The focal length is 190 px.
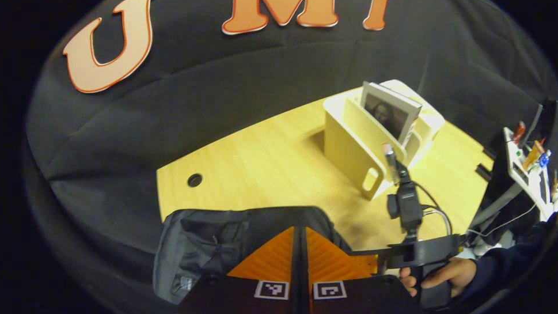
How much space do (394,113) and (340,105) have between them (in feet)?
0.515

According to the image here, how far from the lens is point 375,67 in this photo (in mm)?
659

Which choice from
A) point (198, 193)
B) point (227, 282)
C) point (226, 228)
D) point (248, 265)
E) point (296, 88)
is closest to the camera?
point (227, 282)

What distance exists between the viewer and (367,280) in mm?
58

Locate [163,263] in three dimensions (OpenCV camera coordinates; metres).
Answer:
(-0.269, 0.264, 0.287)

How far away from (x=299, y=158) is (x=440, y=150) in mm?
542

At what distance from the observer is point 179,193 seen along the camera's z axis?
52.9 cm

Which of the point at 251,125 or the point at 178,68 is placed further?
the point at 251,125

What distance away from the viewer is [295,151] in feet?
1.946

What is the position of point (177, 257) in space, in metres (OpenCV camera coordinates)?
(-0.235, 0.251, 0.309)

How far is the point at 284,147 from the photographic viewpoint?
0.610 m

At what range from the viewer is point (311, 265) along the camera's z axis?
3.27 inches

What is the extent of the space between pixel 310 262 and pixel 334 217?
0.366m

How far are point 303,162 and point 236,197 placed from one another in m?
0.230

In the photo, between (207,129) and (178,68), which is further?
(207,129)

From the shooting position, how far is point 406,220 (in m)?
0.188

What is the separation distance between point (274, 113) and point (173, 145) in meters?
0.417

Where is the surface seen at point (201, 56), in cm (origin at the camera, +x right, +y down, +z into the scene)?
(-22.1, -31.1, 40.9)

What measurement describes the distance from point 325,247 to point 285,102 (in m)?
0.680

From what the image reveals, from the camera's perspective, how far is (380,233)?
0.364 metres

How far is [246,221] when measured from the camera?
398 millimetres

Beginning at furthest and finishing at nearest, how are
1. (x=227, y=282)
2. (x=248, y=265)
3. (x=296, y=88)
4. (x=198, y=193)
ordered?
(x=296, y=88)
(x=198, y=193)
(x=248, y=265)
(x=227, y=282)

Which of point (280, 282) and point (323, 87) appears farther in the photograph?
point (323, 87)
